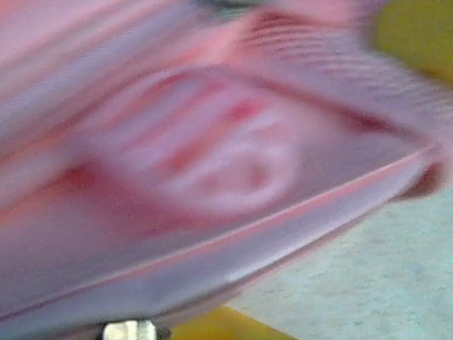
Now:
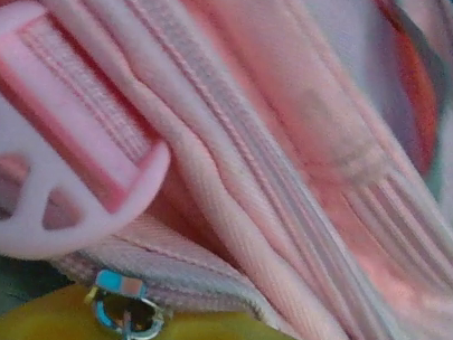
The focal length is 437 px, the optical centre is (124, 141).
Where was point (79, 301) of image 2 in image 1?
on the gripper
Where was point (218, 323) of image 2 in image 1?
on the gripper
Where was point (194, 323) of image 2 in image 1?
on the gripper
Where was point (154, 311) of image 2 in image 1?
on the gripper
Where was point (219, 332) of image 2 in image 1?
on the gripper
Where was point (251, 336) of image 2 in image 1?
on the gripper
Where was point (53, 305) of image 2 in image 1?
on the gripper
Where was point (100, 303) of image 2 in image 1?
on the gripper
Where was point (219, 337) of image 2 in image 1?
on the gripper
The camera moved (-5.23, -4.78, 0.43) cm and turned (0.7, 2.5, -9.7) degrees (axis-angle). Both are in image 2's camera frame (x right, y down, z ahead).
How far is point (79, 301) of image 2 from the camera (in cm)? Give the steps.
Same point in image 1: it moves with the camera, so can't triangulate
Estimated depth: about 7.7 cm
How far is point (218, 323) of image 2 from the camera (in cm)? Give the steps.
Same point in image 1: it moves with the camera, so can't triangulate
Estimated depth: about 7.0 cm
